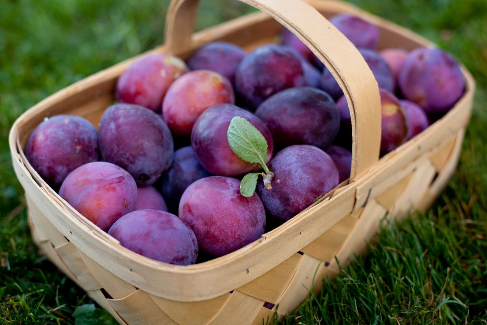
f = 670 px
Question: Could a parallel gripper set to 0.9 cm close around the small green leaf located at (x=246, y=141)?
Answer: Nope

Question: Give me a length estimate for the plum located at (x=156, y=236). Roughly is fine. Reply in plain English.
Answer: Roughly 5 cm at its longest.

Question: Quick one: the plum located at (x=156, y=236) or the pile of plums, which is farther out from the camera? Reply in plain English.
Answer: I'd go with the pile of plums.

